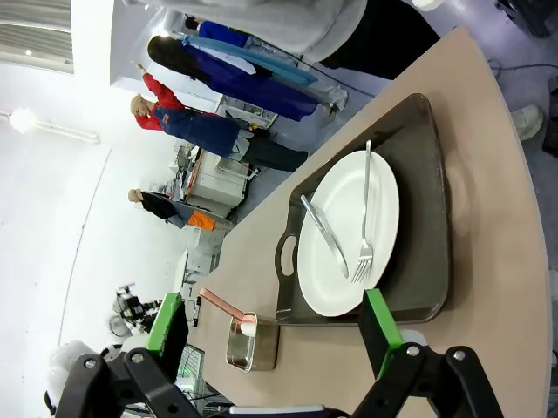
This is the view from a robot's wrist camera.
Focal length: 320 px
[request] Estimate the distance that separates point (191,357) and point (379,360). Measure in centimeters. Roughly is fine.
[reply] About 260 cm apart.
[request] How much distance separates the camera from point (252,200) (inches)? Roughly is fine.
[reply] About 168 in from the camera.
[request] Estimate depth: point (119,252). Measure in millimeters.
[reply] Somewhere near 4695 mm.
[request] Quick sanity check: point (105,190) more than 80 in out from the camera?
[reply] yes
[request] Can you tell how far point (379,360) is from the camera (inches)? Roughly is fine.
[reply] I'd say 4 in.
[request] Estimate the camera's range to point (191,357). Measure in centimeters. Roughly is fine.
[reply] Depth: 233 cm.
